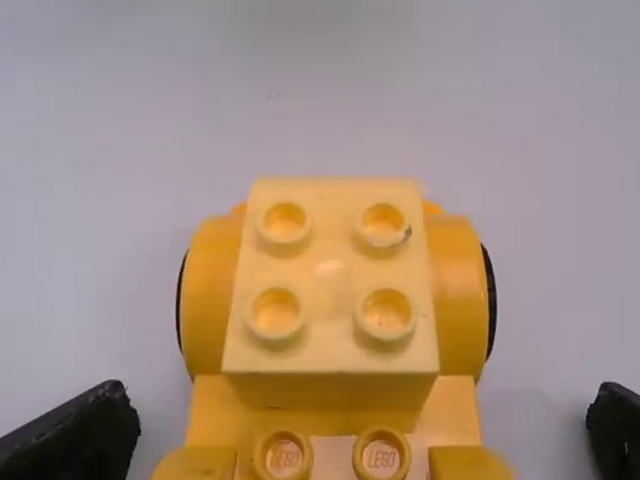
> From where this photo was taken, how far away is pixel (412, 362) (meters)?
0.068 meters
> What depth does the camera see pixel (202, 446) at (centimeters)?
8.0 centimeters
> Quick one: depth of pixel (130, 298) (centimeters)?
12.1 centimeters
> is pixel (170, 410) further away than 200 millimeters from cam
no
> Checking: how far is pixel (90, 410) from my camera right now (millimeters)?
84 millimeters
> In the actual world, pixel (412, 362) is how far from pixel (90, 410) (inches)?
2.2 inches
